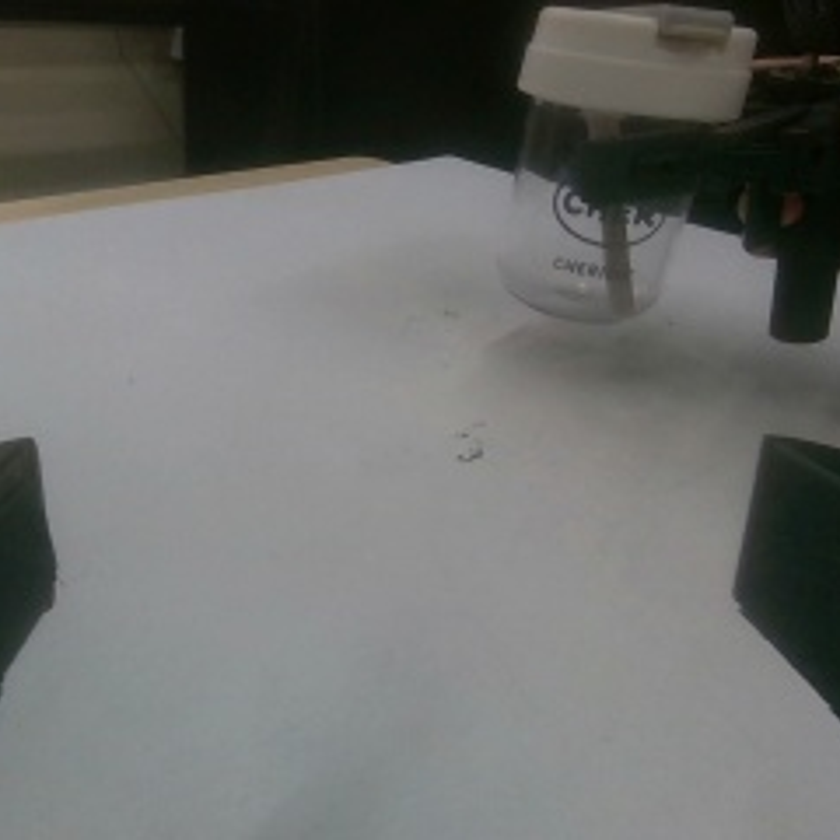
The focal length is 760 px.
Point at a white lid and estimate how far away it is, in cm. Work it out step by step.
Location: (656, 61)
Edges: (530, 46), (746, 70)
Span in the image = √((746 − 530)² + (70 − 46)²) = 217 px
Actual span ≈ 7.5 cm
Distance from the camera = focal length × actual span / span in the image = 760 × 7.5 / 217 = 26.3 cm
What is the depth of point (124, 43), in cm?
165.1
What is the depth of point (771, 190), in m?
0.27
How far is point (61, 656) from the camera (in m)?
0.18
